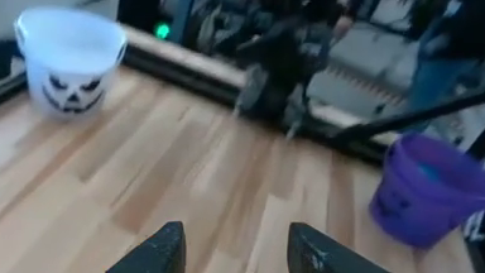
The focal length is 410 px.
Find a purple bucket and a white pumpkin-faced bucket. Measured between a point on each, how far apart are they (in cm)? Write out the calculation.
Purple bucket: at (437, 187), depth ≈ 52.6 cm
White pumpkin-faced bucket: at (76, 63), depth ≈ 55.1 cm
Gap in the image plane ≈ 50.3 cm
Depth gap = 55.1 - 52.6 = 2.5 cm
Total distance = √(gap in the image plane² + depth gap²) = √(50.3² + 2.5²) = 50.4 cm
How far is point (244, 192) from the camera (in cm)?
59.1
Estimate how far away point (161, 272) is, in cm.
7.5
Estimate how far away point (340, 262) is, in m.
0.080
